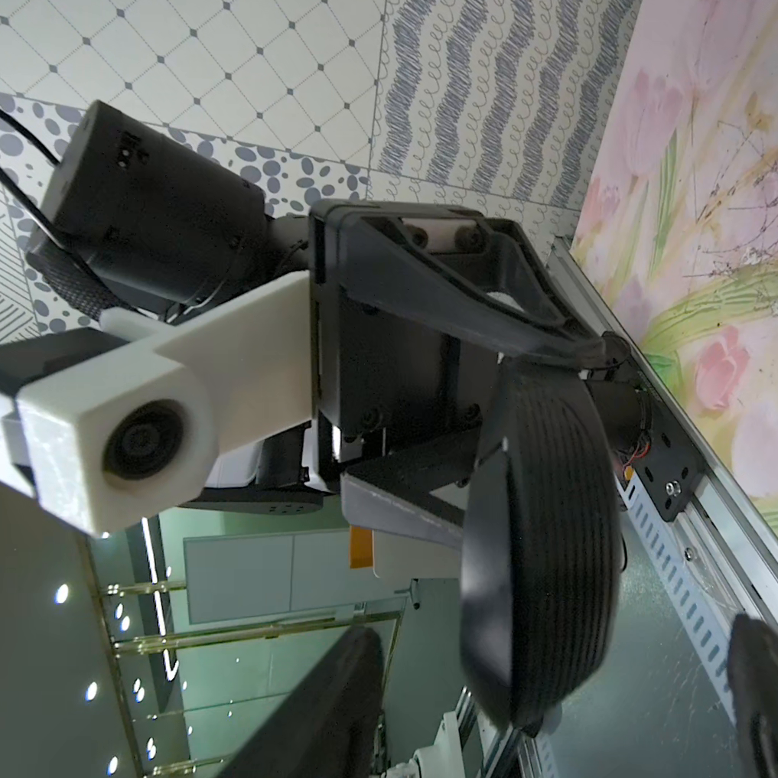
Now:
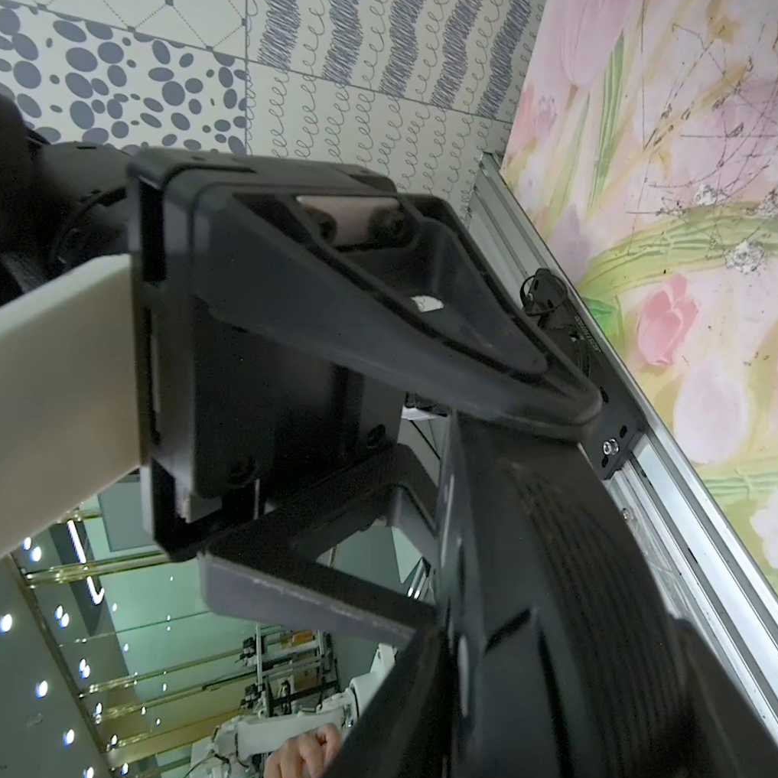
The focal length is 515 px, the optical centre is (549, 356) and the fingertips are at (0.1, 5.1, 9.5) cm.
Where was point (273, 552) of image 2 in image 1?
[387, 478]
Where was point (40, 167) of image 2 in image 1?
[271, 230]
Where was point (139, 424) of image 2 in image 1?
[311, 385]
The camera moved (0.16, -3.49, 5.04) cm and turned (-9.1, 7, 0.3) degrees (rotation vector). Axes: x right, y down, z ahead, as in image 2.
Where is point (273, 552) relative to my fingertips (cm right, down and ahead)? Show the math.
Match in image 1: (387, 478)
Lens distortion: small
Corrected for the turn = (387, 478) rotated by (9.1, -7, -0.3) degrees = (320, 399)
Disparity in y = 399 − 552 = -153 px
Pixels from centre = 399 − 356 = 43 px
Depth = (focal length × move down − pixels from centre × move ahead) / disparity = (515 × (-3.49) − 43 × 5.04) / (-153) = (-1797.35 − 216.72) / (-153) = -2014.07 / (-153) = 13.2 cm
Right of the camera ≈ -7.1 cm
Down from the camera ≈ 4.7 cm
From the fingertips = (right, down, depth) − fingertips = (-7.1, 4.7, 13.2) − (0.1, 5.1, 9.5) = (-7.2, -0.4, 3.7) cm
Would closing now pinch that exact spot? no
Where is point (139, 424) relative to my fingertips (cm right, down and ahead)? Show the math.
Match in image 1: (311, 385)
Lens distortion: small
Corrected for the turn = (311, 385) rotated by (9.1, -7, -0.3) degrees = (228, 304)
Disparity in y = 304 − 424 = -120 px
Pixels from centre = 304 − 356 = -52 px
Depth = (focal length × move down − pixels from centre × move ahead) / disparity = (515 × (-3.49) − (-52) × 5.04) / (-120) = (-1797.35 − (-262.08)) / (-120) = -1535.27 / (-120) = 12.8 cm
Right of the camera = (x − centre x) × depth / focal length = (139 − 549) × 12.8 / 515 = -10.2 cm
Down from the camera = (y − centre y) × depth / focal length = (424 − 356) × 12.8 / 515 = 1.7 cm
From the fingertips = (right, down, depth) − fingertips = (-10.2, 1.7, 12.8) − (0.1, 5.1, 9.5) = (-10.3, -3.4, 3.3) cm
Would closing now pinch that exact spot? no
